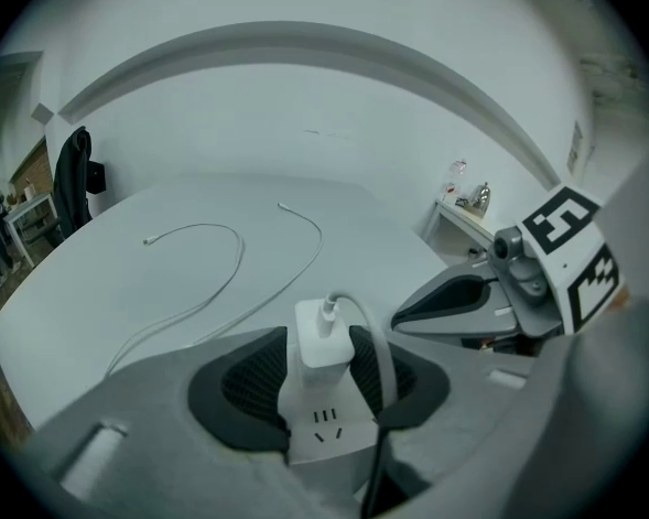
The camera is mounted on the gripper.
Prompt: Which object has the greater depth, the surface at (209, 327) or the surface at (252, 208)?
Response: The surface at (252, 208).

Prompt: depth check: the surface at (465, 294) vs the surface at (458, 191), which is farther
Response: The surface at (458, 191).

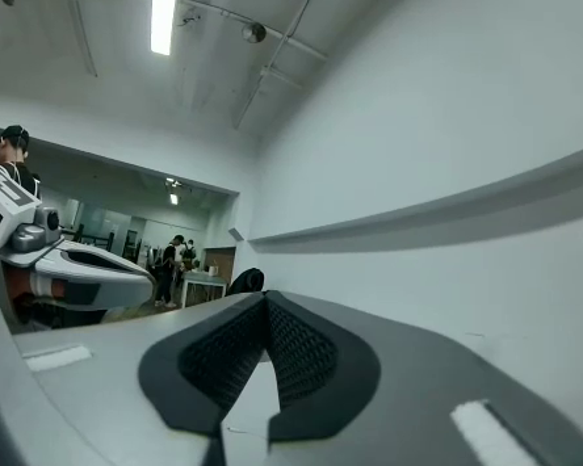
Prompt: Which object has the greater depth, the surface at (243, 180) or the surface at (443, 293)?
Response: The surface at (243, 180).

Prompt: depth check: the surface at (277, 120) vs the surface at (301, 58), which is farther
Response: The surface at (277, 120).

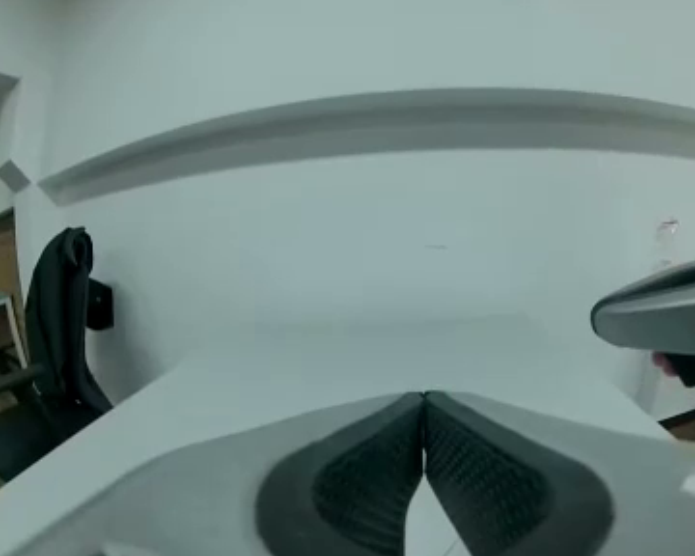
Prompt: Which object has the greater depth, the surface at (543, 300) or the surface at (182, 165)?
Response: The surface at (182, 165).

